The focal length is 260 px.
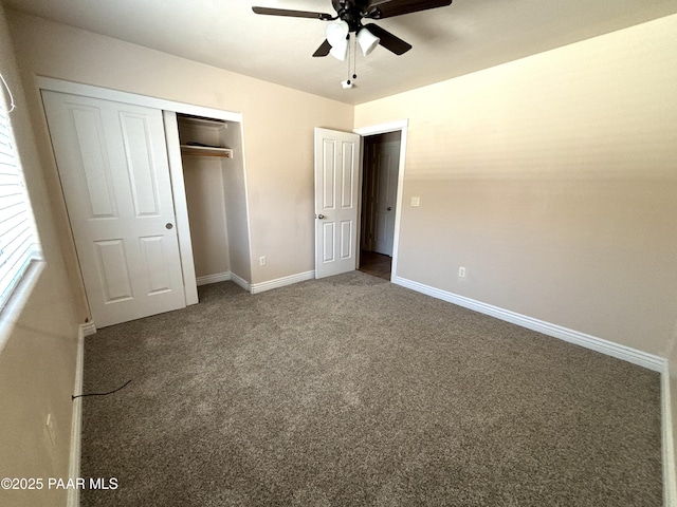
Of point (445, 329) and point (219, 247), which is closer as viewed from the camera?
point (445, 329)

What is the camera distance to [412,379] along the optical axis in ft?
6.07

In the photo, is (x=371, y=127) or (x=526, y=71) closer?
(x=526, y=71)

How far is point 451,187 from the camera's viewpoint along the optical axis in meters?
2.90

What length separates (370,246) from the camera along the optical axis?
18.1 feet

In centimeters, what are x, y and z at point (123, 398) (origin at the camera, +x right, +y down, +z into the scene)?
(-133, 90, 164)

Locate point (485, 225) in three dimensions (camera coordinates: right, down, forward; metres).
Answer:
(1.50, -0.29, 2.72)

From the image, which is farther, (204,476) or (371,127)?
(371,127)

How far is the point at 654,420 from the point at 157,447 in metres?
2.78

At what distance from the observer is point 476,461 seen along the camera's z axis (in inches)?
51.6

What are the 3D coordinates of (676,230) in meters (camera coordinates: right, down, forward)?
(2.33, -0.16, 1.83)

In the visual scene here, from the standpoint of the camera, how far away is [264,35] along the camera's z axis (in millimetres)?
1977

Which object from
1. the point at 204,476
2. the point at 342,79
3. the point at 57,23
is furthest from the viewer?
the point at 342,79

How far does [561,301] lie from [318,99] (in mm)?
3396

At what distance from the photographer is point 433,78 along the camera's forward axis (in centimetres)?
275

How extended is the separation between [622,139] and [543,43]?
3.09 ft

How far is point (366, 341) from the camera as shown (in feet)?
7.51

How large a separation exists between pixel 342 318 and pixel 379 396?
1.04m

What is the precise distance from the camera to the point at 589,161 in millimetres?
2088

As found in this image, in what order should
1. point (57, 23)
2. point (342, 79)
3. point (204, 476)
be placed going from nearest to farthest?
1. point (204, 476)
2. point (57, 23)
3. point (342, 79)

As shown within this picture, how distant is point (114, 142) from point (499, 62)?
136 inches

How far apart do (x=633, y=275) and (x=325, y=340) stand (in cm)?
243

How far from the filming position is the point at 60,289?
5.82 ft
